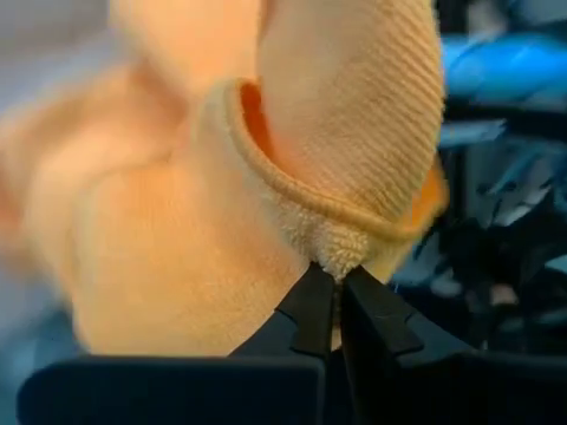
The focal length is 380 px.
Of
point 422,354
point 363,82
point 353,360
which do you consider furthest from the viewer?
point 363,82

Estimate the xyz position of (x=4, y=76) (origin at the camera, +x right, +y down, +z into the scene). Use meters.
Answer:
(-0.218, -0.106, 0.307)

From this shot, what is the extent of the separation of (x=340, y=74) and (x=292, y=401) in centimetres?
9.0

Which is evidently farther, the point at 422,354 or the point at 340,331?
the point at 340,331

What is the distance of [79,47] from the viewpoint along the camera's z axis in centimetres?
32.9

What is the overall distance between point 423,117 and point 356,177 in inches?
0.95

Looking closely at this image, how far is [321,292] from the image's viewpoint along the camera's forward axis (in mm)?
82

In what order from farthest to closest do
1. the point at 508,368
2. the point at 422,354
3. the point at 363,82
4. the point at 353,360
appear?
the point at 363,82 > the point at 353,360 > the point at 422,354 > the point at 508,368

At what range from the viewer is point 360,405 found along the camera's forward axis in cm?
7.6

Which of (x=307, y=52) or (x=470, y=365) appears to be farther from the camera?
(x=307, y=52)

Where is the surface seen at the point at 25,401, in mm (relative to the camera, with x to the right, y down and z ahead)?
(-23, 17, 35)

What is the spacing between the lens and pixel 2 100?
0.311m

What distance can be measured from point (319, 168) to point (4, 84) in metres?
0.314

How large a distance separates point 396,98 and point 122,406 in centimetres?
9.3

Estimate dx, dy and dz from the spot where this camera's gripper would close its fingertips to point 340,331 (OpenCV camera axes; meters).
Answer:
(-0.002, 0.008, -0.019)

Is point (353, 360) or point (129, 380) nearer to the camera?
point (129, 380)

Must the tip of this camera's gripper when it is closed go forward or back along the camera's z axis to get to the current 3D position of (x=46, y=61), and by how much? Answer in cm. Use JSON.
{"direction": "forward", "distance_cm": 21.1}

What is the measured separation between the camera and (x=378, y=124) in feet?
0.342

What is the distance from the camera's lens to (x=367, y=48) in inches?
3.92

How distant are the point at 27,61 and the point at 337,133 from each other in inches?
12.38

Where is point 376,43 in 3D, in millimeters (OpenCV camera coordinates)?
(24, -44, 98)

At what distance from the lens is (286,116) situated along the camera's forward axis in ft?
0.382

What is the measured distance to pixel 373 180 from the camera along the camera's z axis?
0.107m

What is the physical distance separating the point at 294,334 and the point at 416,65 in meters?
0.075

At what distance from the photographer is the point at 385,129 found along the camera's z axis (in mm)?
104

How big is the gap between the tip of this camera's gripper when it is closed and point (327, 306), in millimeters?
34
